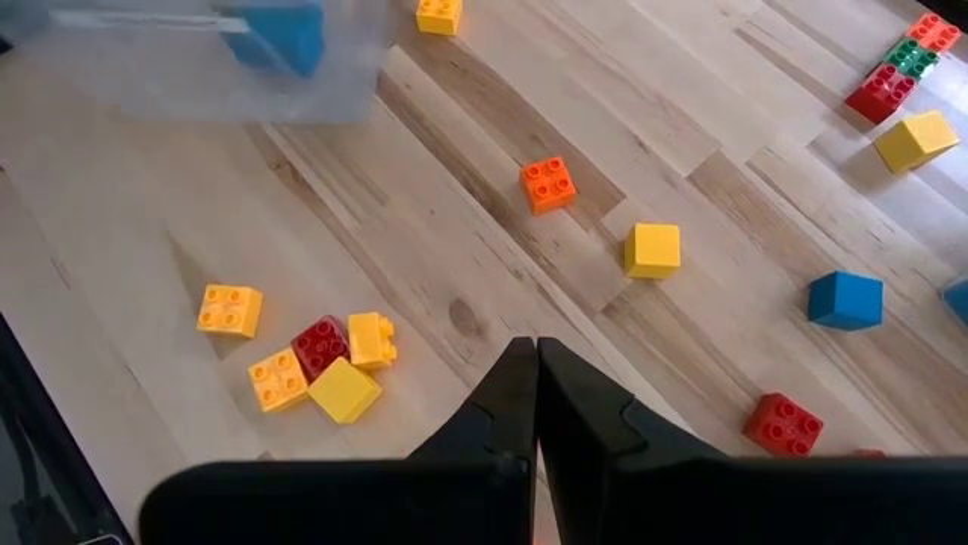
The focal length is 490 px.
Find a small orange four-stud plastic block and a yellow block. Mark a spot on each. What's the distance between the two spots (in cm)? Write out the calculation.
Small orange four-stud plastic block: pixel (546, 179), depth ≈ 35.7 cm
Yellow block: pixel (918, 138), depth ≈ 34.8 cm
Difference in the image plane ≈ 26.7 cm
Depth difference = 35.7 - 34.8 = 0.9 cm
Distance = √(difference in the image plane² + depth difference²) = √(26.7² + 0.9²) = 26.7 cm
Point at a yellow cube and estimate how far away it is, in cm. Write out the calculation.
Position in the image: (654, 262)
Opposite edges: (625, 250), (679, 250)
Size in the image = 679 - 625 = 54 px
Physical size ≈ 3.5 cm
Depth = focal length · physical size / size in the image = 490 · 3.5 / 54 = 31.8 cm
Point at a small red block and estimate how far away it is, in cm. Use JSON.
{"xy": [781, 429], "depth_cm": 29.8}
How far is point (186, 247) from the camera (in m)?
0.37
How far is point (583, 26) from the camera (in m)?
0.42
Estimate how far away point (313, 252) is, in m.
0.36
